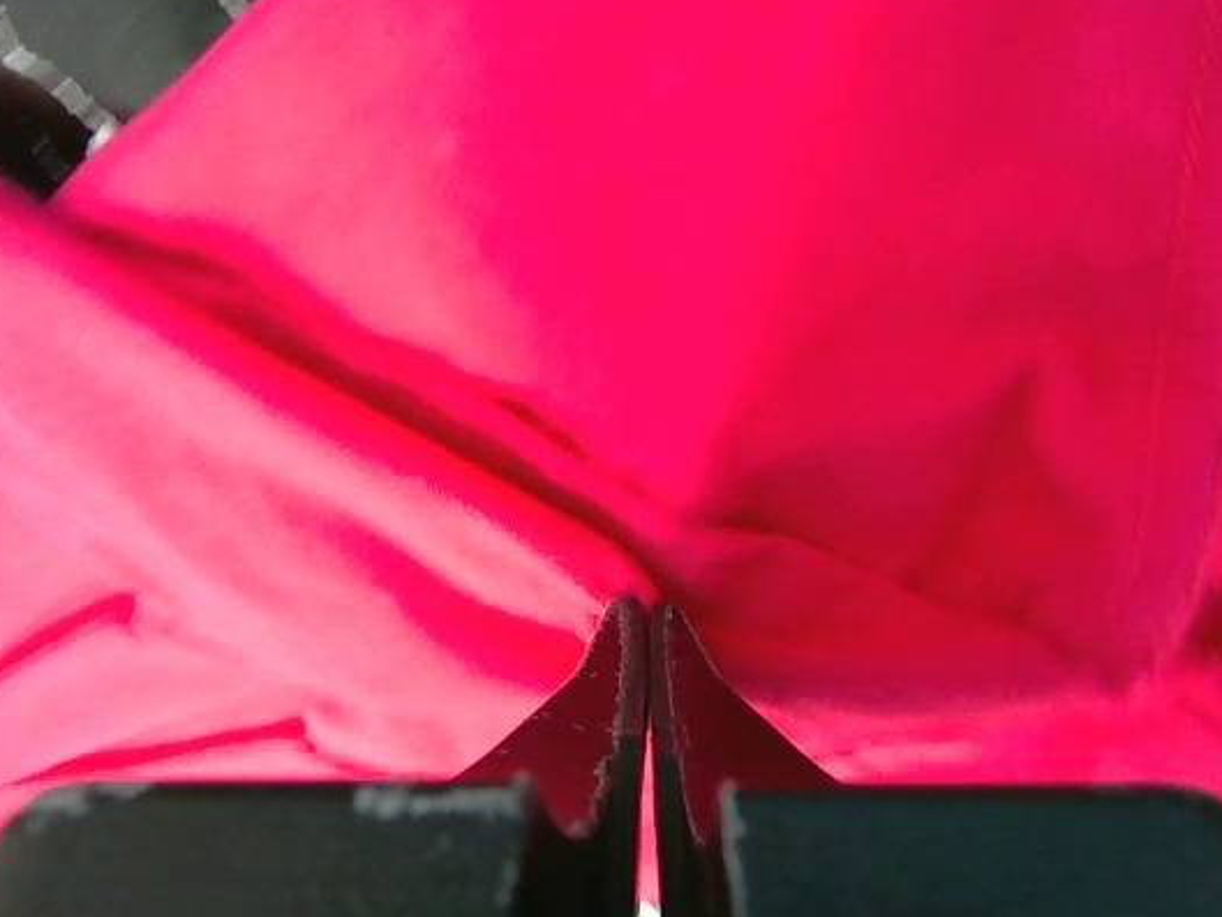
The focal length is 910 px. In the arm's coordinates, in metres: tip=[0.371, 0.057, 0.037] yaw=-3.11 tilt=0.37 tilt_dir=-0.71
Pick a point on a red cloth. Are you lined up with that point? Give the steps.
Red cloth: at (904, 308)
Going straight down, the gripper lands at: (662, 586)
Offset right in the picture ≈ 0.033 m
Offset up in the picture ≈ 0.053 m
Picture right, in the arm's axes = (cos(yaw), sin(yaw)) = (cos(-3.11), sin(-3.11)) = (-1.000, -0.032)
Picture up, in the arm's axes = (-sin(yaw), cos(yaw)) = (0.032, -1.000)
Move = offset right · picture right + offset up · picture up = 0.033 · (-1.000, -0.032) + 0.053 · (0.032, -1.000) = (-0.031, -0.054) m
New position = tip + move = (0.371, 0.057) + (-0.031, -0.054) = (0.340, 0.003) m
Length of the move = √((-0.031)² + (-0.054)²) = 0.062 m
Lined up (within 0.02 m)? 0.062 ≥ 0.02, so no
